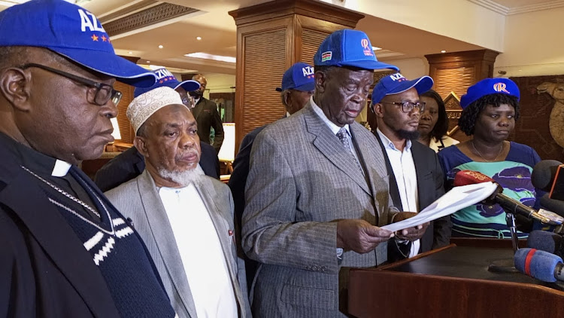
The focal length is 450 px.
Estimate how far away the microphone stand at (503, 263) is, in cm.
119.5
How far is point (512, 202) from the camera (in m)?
1.258
